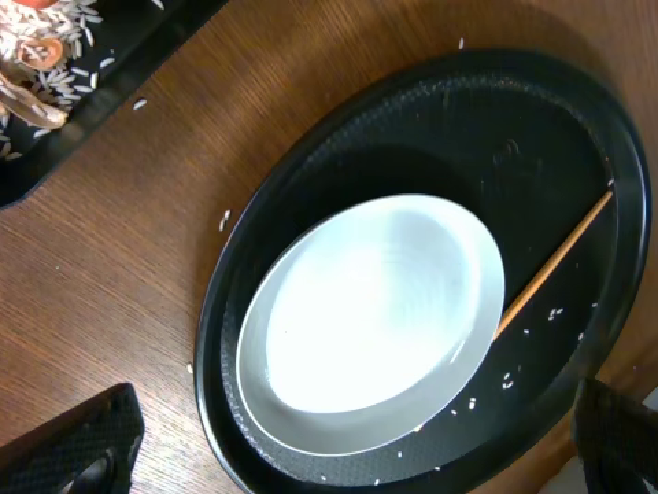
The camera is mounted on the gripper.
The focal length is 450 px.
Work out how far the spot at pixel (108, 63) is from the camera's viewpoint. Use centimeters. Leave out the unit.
19.2

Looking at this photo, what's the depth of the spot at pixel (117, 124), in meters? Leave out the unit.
0.205

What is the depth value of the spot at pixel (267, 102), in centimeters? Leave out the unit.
22.4

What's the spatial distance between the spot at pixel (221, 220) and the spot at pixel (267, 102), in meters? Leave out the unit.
0.065

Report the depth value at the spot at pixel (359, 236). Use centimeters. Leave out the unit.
26.5

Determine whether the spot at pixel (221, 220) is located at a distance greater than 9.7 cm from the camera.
yes

